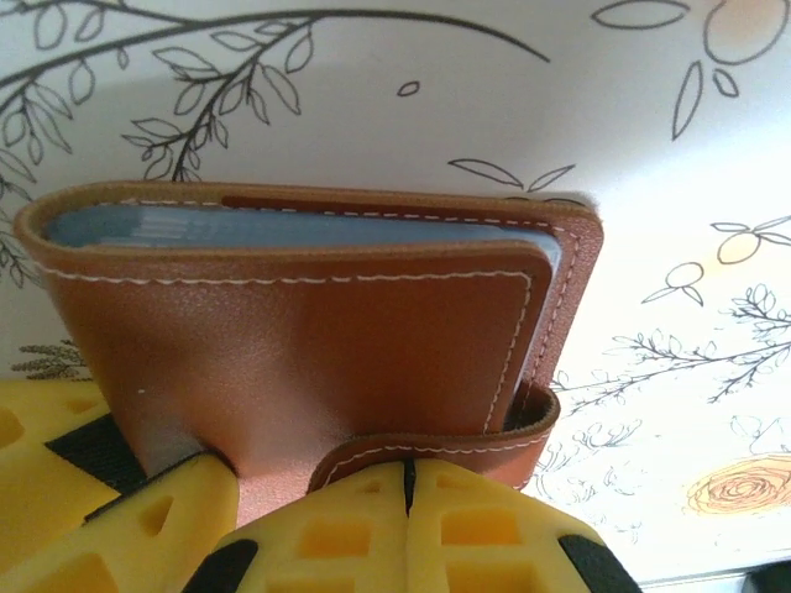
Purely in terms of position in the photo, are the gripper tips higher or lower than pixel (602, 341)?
Lower.
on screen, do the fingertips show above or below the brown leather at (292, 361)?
Below.
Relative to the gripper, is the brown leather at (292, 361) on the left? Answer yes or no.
Yes.
